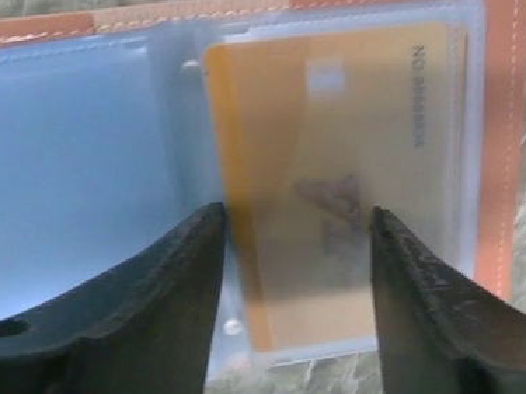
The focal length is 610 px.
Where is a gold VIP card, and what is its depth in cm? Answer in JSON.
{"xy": [337, 103], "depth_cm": 13.9}
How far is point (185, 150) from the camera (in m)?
0.14
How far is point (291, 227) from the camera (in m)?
0.15
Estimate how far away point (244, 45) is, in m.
0.13
